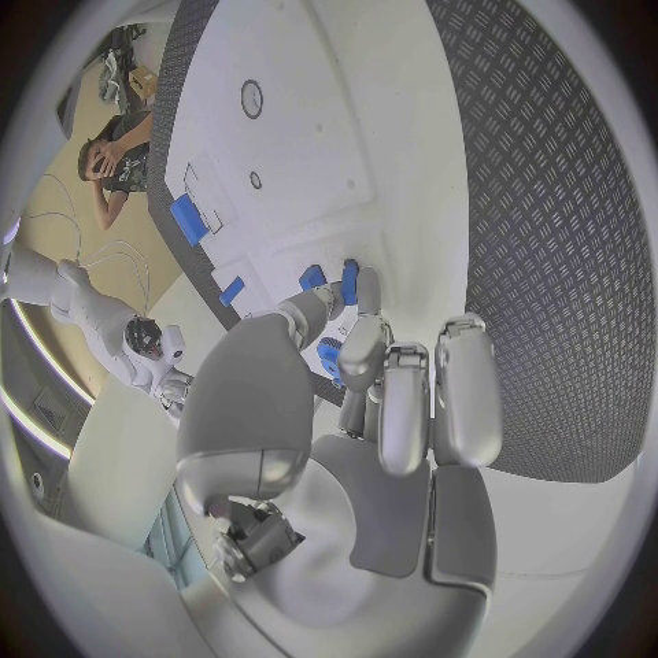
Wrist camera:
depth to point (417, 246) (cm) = 10
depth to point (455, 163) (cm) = 6
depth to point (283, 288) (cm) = 21
